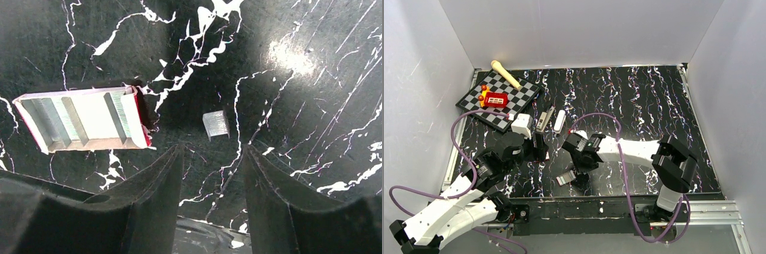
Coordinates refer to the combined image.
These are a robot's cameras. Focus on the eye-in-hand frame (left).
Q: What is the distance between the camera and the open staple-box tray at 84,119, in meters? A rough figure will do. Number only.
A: 0.16
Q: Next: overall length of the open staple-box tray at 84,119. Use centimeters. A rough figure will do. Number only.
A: 7
